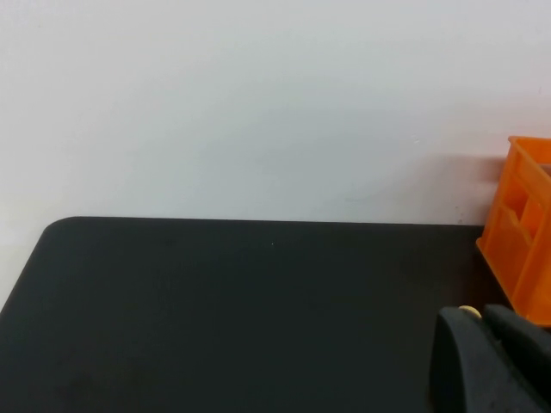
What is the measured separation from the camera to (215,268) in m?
0.542

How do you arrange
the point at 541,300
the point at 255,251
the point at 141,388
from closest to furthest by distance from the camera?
the point at 141,388 → the point at 541,300 → the point at 255,251

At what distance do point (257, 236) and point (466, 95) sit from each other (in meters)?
0.270

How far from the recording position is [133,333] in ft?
1.493

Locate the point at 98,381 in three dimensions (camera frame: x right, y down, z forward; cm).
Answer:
(-13.5, 13.1, 40.9)

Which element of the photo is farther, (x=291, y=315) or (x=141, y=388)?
(x=291, y=315)

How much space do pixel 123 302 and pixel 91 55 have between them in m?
0.239

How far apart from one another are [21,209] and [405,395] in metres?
0.461

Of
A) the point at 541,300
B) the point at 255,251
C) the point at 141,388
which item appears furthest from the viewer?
the point at 255,251

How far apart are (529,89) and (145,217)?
0.446 metres

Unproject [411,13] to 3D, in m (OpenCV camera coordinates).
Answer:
(0.131, -0.190, 0.497)

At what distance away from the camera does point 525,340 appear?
0.308ft

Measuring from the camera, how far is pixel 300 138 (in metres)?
0.566

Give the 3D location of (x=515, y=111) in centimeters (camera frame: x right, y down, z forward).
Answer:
(25.9, -10.9, 55.9)

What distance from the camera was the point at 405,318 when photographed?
491 mm

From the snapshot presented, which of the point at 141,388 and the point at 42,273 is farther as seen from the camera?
the point at 42,273

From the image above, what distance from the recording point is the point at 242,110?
0.544 meters

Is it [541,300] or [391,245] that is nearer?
[541,300]

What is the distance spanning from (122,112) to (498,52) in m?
0.384

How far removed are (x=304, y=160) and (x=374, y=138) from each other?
0.080 meters

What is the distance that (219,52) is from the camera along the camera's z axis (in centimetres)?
50.9

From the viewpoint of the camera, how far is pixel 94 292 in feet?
1.642

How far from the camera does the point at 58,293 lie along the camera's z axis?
0.497 m
